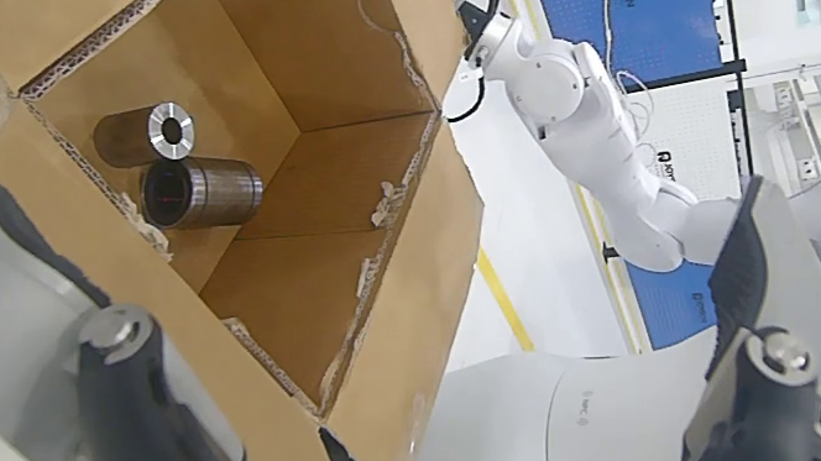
Query: Of right or left, which half of the picture lacks the cylinder at 181,194?
Result: right
Query: Suppose the cylinder at 181,194 and a cup placed at the exact middle of the image trade positions. Which way does the cup travel, right or left?
Result: left
